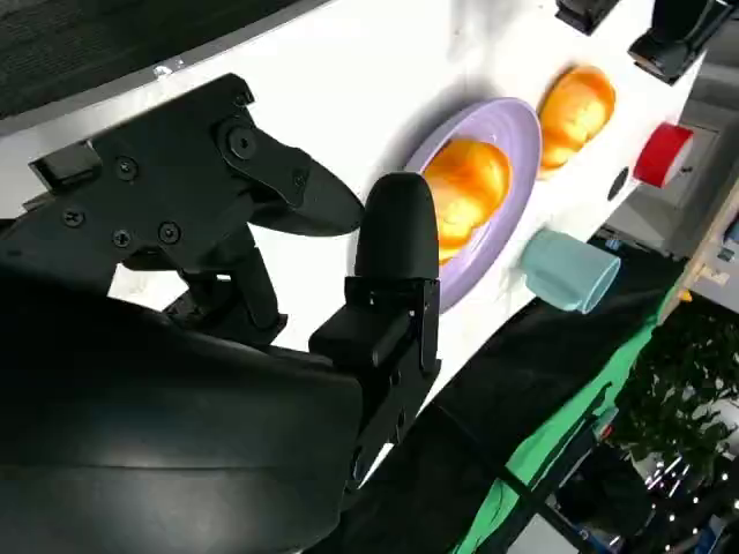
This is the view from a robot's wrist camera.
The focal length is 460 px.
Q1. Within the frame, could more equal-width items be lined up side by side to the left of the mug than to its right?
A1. yes

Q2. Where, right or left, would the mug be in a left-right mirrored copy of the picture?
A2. left

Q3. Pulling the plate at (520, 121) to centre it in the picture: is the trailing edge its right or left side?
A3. right

